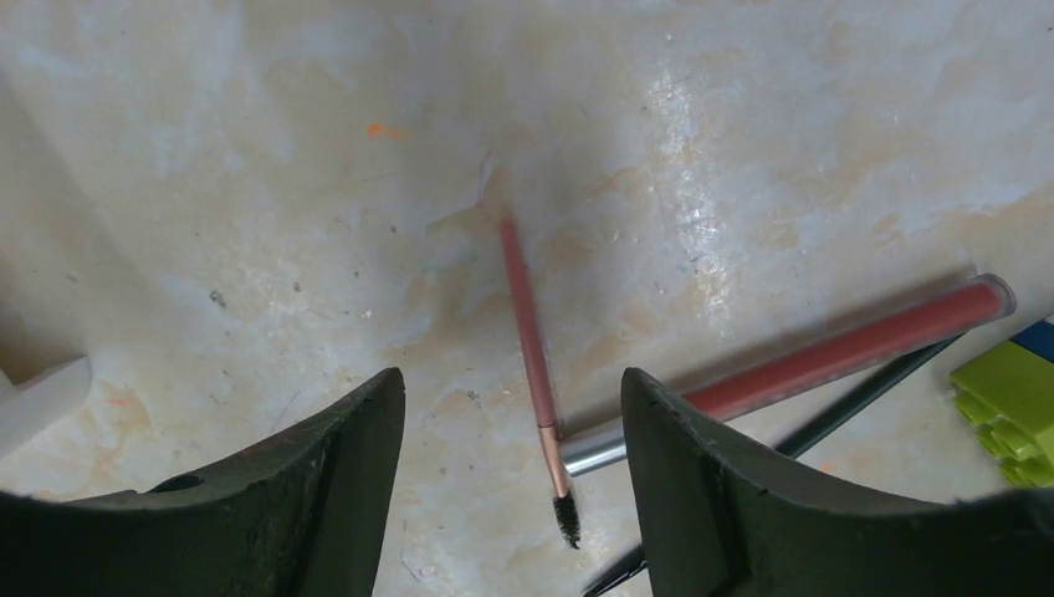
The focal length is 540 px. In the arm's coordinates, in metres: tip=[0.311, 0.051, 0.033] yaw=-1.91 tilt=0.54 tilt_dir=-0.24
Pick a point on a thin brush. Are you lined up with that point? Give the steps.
Thin brush: pixel (536, 367)
Spot straight below the gripper: (517, 349)
Gap right in the picture: about 0.006 m
Gap up in the picture: about -0.006 m
Picture right, in the arm's axes = (cos(yaw), sin(yaw)) = (cos(-1.91), sin(-1.91)) = (-0.333, -0.943)
Picture up, in the arm's axes = (-sin(yaw), cos(yaw)) = (0.943, -0.333)
Move = gap right * picture right + gap up * picture up = 0.006 * (-0.333, -0.943) + (-0.006) * (0.943, -0.333) = (-0.008, -0.004) m
Goal = tip + move = (0.311, 0.051) + (-0.008, -0.004) = (0.303, 0.047) m
Length of the move = sqrt((-0.008)^2 + (-0.004)^2) = 0.009 m
Lined up (within 0.02 m)? 0.009 < 0.02, so yes
